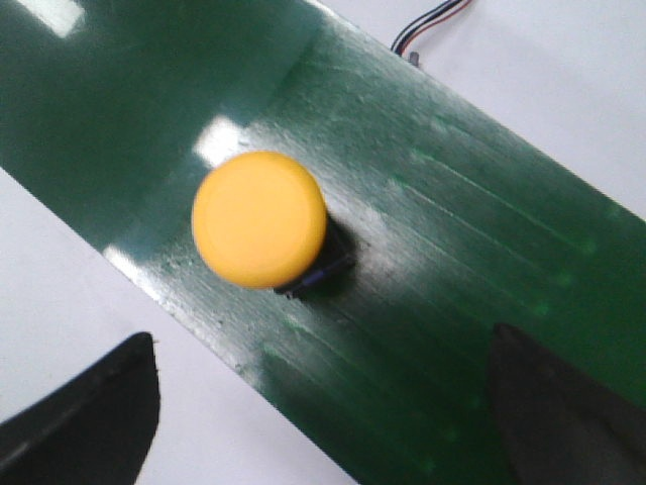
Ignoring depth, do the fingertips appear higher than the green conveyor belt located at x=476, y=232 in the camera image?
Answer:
no
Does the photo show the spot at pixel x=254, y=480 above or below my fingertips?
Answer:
below
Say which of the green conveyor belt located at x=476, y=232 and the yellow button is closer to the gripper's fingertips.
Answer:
the yellow button
